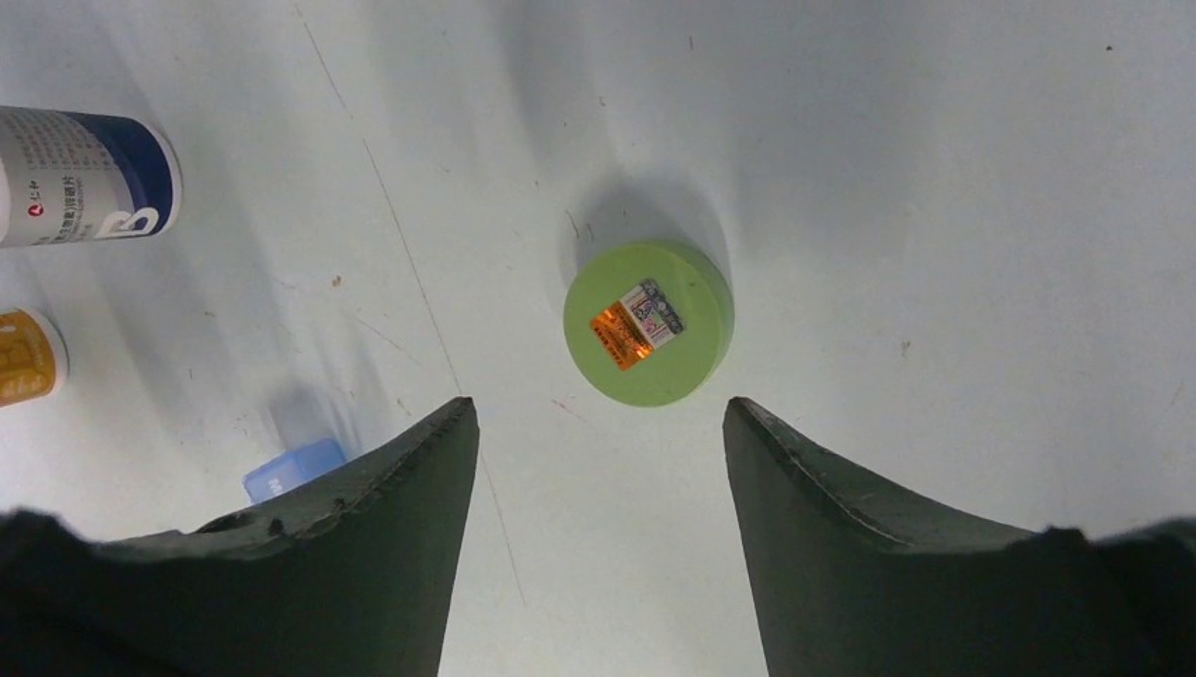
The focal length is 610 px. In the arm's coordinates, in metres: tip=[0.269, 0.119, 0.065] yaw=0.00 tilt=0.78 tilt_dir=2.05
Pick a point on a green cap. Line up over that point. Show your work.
Green cap: at (648, 322)
Where the gripper would land: (647, 377)
Offset right in the image ≈ 0.000 m
Offset up in the image ≈ 0.017 m
Image right, in the arm's axes = (cos(yaw), sin(yaw)) = (cos(0.00), sin(0.00)) = (1.000, 0.000)
Image up, in the arm's axes = (-sin(yaw), cos(yaw)) = (0.000, 1.000)
Move = offset right · image right + offset up · image up = 0.000 · (1.000, 0.000) + 0.017 · (0.000, 1.000) = (0.000, 0.017) m
New position = tip + move = (0.269, 0.119) + (0.000, 0.017) = (0.269, 0.136) m
Distance to move = √(0.000² + 0.017²) = 0.017 m
Lined up before moving (within 0.02 m)? 0.017 < 0.02, so yes
